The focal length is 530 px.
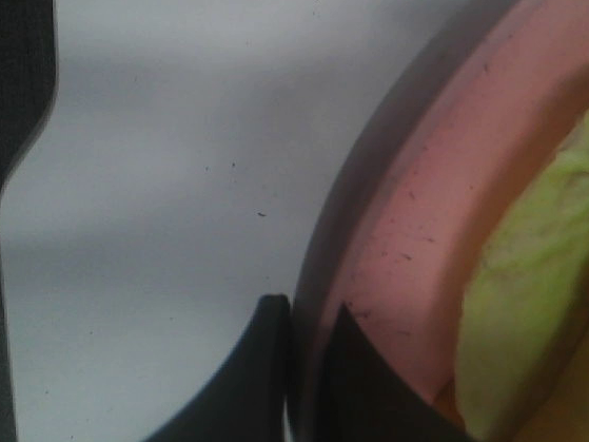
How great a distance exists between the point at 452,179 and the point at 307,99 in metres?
0.136

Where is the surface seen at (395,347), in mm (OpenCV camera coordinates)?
(24, 30, 128)

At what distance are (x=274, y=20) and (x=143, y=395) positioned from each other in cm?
19.8

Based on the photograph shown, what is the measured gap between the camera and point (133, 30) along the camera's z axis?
19.8 centimetres

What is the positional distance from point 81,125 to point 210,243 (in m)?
0.080

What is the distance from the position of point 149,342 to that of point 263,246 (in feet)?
0.244

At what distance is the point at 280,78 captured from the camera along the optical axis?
0.227m

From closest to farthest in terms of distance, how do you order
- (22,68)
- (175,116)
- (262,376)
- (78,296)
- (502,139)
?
(262,376) < (502,139) < (22,68) < (175,116) < (78,296)

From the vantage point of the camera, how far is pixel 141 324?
26.1 centimetres

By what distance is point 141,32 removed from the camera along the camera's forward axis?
199 mm

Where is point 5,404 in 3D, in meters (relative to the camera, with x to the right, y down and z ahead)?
(-0.135, 0.086, 0.253)

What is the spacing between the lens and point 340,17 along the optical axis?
22.4cm

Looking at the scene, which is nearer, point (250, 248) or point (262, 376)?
point (262, 376)

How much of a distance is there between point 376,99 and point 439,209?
0.147 meters

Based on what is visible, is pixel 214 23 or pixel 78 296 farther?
pixel 78 296

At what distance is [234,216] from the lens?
0.829 feet

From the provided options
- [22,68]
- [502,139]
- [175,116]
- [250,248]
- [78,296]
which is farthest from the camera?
[250,248]

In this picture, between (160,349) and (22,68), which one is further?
(160,349)

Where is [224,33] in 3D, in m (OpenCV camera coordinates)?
(-0.028, -0.076, 0.210)

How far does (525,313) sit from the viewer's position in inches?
4.69

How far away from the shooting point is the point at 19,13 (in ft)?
0.597

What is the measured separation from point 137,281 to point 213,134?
0.258 ft

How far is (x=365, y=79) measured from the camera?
243mm
